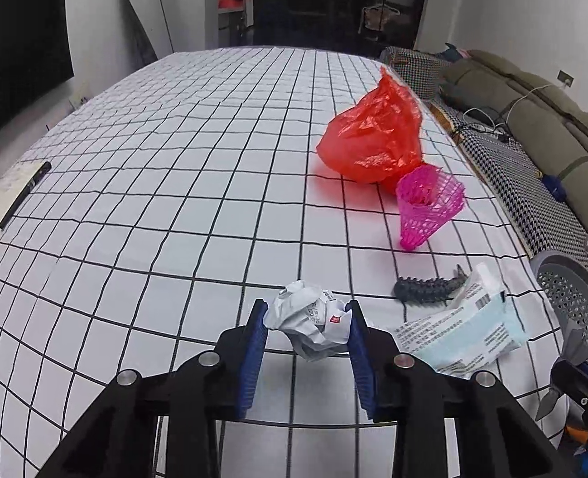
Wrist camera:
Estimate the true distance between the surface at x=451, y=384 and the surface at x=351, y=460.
102 mm
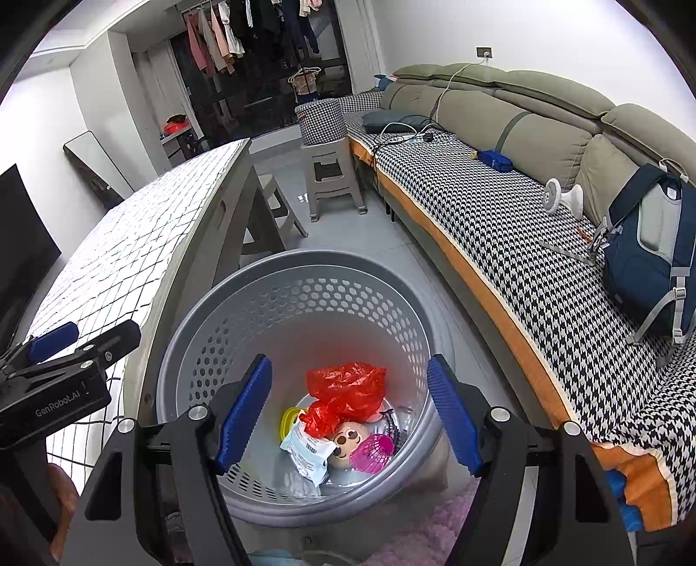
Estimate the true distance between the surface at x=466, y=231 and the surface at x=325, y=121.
1099 mm
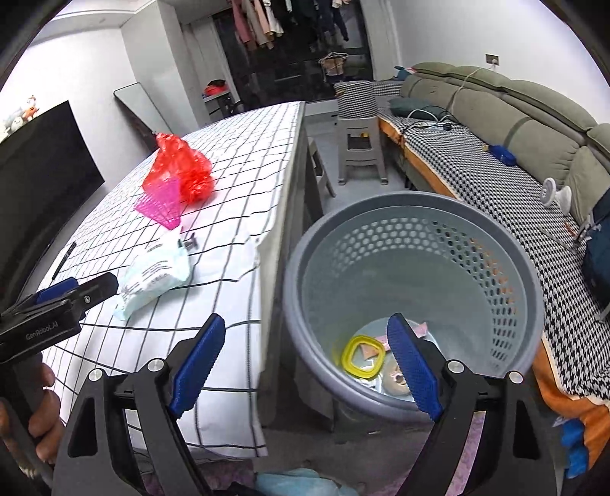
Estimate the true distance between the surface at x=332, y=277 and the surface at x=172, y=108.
2570 mm
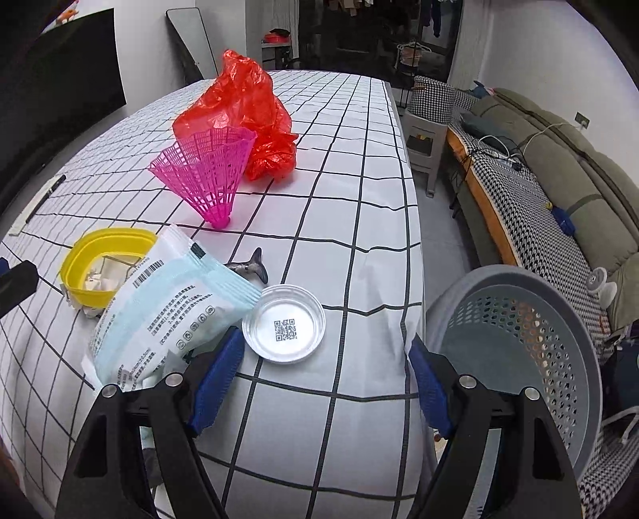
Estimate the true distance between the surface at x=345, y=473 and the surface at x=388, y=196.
196 mm
